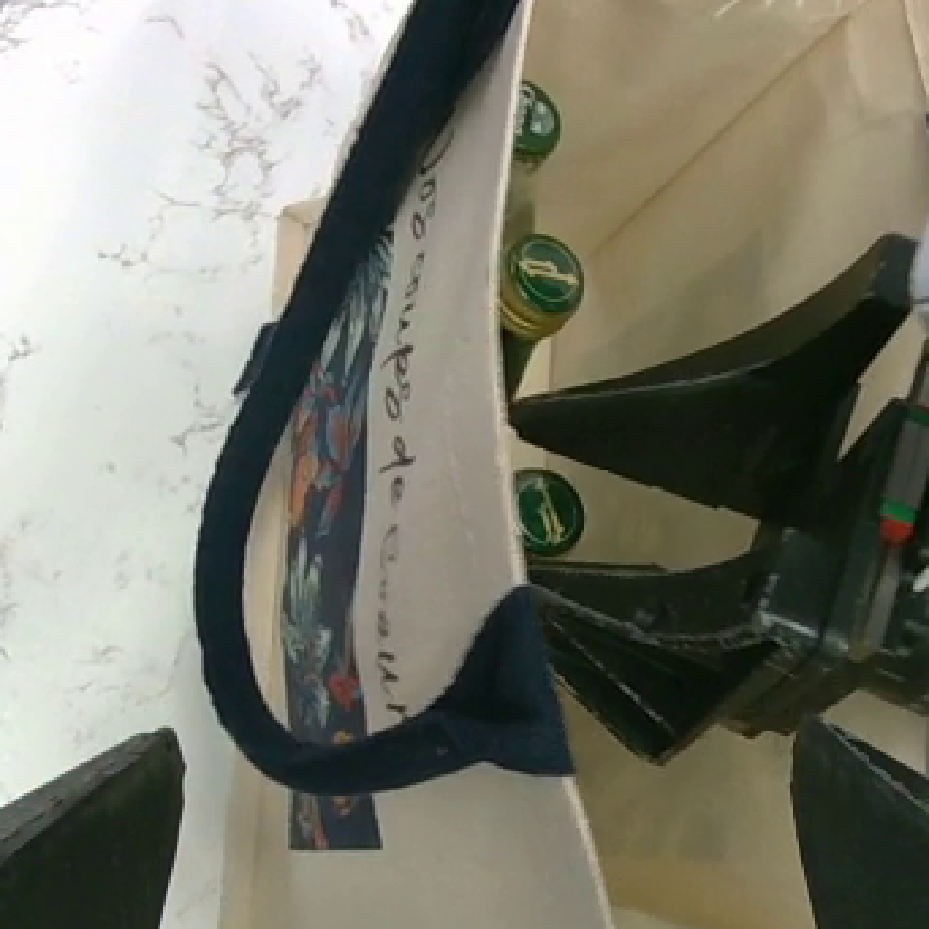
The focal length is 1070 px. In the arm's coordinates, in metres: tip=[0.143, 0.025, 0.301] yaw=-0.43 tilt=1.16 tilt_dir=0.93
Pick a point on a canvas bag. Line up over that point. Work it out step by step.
Canvas bag: pixel (536, 908)
Going straight down, the gripper lands at: (161, 838)
Error right in the image ≈ 0.039 m
Error up in the image ≈ -0.022 m
Image right, in the arm's axes = (cos(yaw), sin(yaw)) = (cos(-0.43), sin(-0.43)) = (0.909, -0.417)
Image up, in the arm's axes = (-sin(yaw), cos(yaw)) = (0.417, 0.909)
Move = error right × image right + error up × image up = 0.039 × (0.909, -0.417) + (-0.022) × (0.417, 0.909) = (0.026, -0.036) m
New position = tip + move = (0.143, 0.025) + (0.026, -0.036) = (0.169, -0.011) m
Distance to move = √(0.026² + (-0.036)²) = 0.044 m
Already lined up (within 0.02 m)? 0.044 ≥ 0.02, so no
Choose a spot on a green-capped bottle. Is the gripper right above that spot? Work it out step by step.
Green-capped bottle: pixel (541, 270)
Going straight down, the gripper lands at: (161, 838)
Error right in the image ≈ 0.066 m
Error up in the image ≈ 0.153 m
Image right, in the arm's axes = (cos(yaw), sin(yaw)) = (cos(-0.43), sin(-0.43)) = (0.909, -0.417)
Image up, in the arm's axes = (-sin(yaw), cos(yaw)) = (0.417, 0.909)
Move = error right × image right + error up × image up = 0.066 × (0.909, -0.417) + 0.153 × (0.417, 0.909) = (0.124, 0.112) m
New position = tip + move = (0.143, 0.025) + (0.124, 0.112) = (0.267, 0.137) m
Distance to move = √(0.124² + 0.112²) = 0.167 m
Lined up (within 0.02 m)? 0.167 ≥ 0.02, so no
